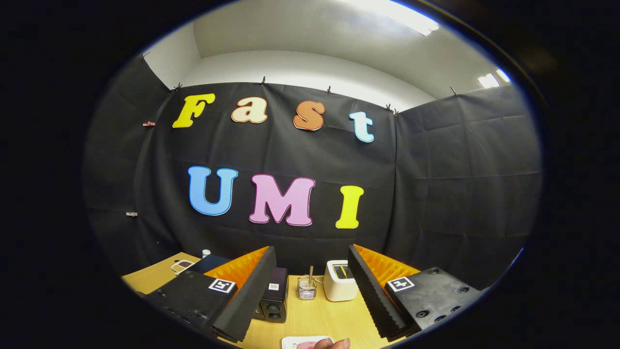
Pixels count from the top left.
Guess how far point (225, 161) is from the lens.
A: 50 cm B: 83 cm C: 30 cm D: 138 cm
B
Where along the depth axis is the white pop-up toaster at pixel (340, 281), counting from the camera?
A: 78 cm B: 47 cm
B
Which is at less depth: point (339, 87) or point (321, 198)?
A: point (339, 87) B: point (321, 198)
B
